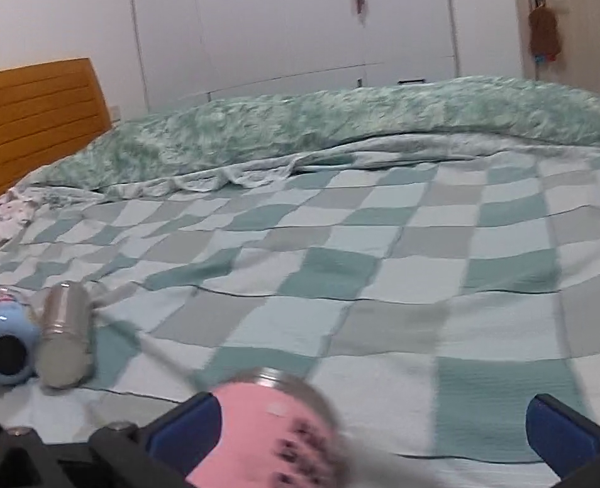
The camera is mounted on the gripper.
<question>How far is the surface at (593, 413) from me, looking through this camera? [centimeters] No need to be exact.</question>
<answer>Depth: 24 cm.</answer>
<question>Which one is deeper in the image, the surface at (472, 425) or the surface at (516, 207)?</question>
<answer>The surface at (516, 207), it's more distant.</answer>
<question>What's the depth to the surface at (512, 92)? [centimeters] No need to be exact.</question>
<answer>It's roughly 101 cm from the lens.</answer>
